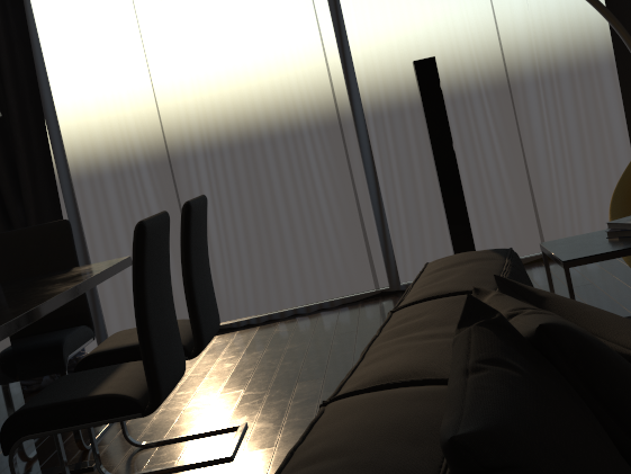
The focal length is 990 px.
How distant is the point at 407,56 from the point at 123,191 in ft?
6.49

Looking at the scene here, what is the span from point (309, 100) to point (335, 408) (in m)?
4.74

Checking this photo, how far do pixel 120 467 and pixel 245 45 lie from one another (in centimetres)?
307

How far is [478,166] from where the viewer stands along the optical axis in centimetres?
623

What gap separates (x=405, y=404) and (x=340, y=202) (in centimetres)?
479

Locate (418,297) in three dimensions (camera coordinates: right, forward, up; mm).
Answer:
(247, 2374, -144)

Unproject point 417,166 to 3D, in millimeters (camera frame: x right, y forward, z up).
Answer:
(648, 6243, 450)

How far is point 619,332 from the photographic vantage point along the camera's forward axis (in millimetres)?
1883

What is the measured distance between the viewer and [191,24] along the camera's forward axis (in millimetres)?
6126

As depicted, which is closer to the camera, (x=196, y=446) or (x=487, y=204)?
(x=196, y=446)

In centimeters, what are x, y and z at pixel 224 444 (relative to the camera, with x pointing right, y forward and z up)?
(-36, 391, -81)

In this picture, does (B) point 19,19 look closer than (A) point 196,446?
No

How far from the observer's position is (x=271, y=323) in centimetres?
626

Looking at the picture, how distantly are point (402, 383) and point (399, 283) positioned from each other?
4697mm

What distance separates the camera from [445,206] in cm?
325

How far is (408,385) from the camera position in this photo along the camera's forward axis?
64.4 inches

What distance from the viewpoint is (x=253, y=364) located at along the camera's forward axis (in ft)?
17.1

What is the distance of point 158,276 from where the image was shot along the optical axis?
308 centimetres

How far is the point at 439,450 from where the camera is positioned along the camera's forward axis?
133cm

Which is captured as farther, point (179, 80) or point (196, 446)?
point (179, 80)

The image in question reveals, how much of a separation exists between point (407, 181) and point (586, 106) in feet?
4.06
